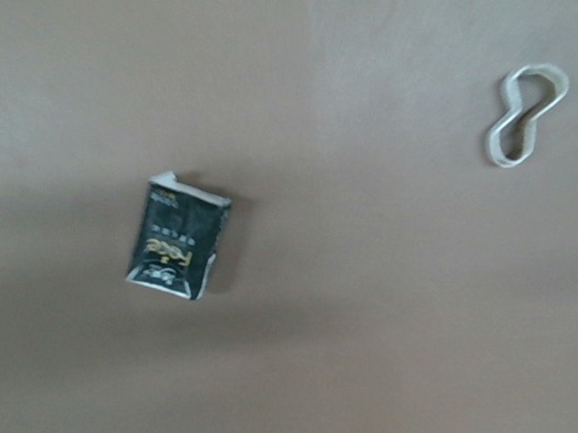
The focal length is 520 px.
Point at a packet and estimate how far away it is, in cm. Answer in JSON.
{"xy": [179, 239], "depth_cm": 35.3}
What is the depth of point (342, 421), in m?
0.415
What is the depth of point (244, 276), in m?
0.381
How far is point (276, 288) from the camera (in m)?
0.383
